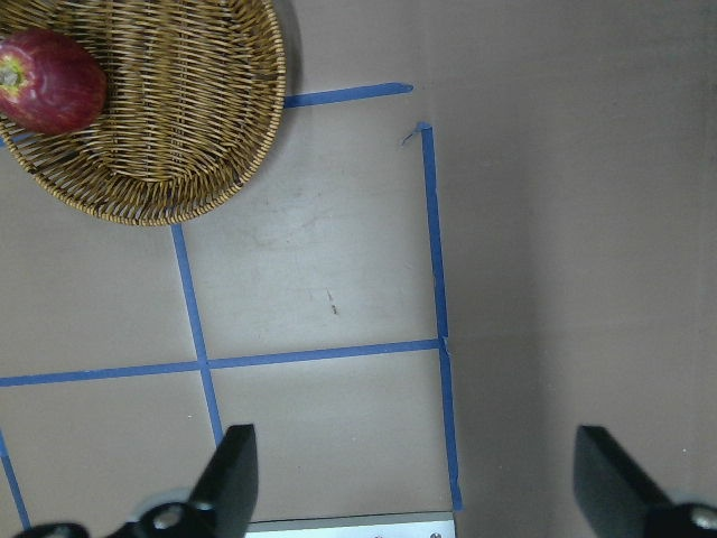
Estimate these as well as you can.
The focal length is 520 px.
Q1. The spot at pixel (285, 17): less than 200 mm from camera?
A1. No

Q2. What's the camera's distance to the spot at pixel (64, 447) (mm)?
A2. ~542 mm

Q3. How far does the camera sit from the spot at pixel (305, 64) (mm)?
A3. ~442 mm

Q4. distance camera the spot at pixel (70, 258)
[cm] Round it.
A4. ~49 cm

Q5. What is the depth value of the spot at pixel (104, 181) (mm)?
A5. ~457 mm

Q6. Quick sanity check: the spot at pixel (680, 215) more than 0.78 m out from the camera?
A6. No

